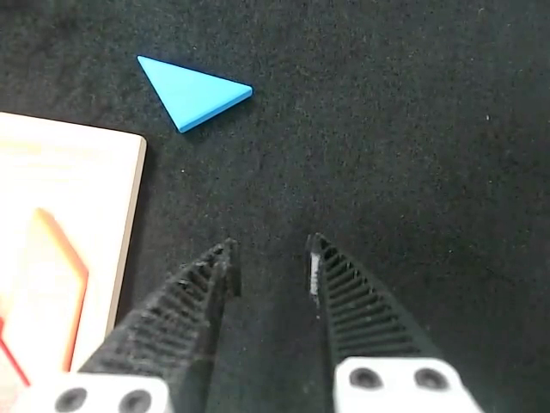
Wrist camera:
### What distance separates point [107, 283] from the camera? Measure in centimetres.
That's 15.1 centimetres.

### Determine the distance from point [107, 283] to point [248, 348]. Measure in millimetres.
60 millimetres

